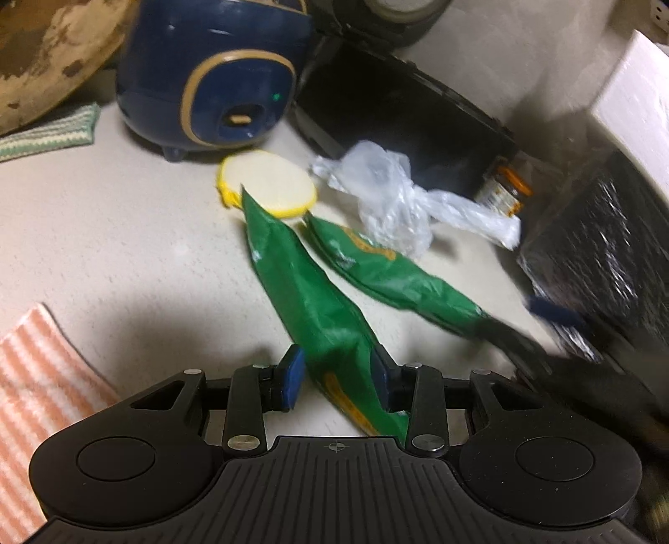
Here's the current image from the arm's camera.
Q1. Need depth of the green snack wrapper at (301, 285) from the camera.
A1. 21.7 centimetres

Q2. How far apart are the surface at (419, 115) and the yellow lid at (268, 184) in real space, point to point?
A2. 18.0 centimetres

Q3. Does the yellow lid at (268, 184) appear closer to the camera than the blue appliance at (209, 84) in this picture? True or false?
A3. false

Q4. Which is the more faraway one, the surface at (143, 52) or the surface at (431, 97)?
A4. the surface at (431, 97)

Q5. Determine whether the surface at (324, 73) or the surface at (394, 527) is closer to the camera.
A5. the surface at (394, 527)

